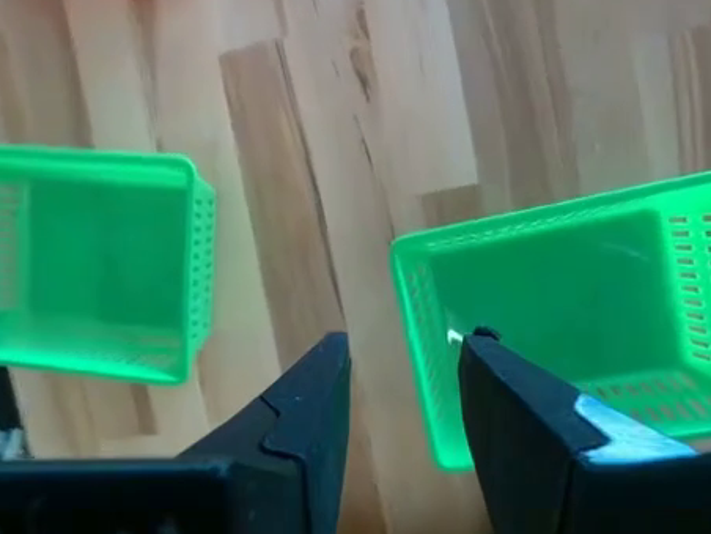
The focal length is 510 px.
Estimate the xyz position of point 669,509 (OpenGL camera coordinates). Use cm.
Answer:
(2.8, -2.2, -4.5)

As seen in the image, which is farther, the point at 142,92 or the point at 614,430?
the point at 142,92

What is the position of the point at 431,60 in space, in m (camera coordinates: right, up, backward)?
(0.042, 0.112, -0.277)

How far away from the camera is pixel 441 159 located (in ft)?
0.921

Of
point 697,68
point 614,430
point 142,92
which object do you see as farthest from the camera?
point 142,92

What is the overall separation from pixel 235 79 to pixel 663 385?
11.27 inches

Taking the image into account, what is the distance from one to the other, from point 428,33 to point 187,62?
0.139 metres

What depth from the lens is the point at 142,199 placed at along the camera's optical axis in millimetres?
304

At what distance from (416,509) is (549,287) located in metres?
0.151

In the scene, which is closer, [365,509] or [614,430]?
[614,430]

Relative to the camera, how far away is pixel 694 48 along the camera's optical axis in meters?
0.257

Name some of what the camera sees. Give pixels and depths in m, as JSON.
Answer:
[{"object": "green basket", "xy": [601, 309], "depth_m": 0.275}]

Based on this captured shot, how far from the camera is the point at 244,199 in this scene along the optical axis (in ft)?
0.978

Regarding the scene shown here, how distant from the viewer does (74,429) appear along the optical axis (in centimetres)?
32.7

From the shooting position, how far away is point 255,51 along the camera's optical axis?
29.0 centimetres

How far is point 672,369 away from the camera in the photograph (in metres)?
0.270

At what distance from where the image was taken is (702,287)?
0.812ft

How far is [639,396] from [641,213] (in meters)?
0.095
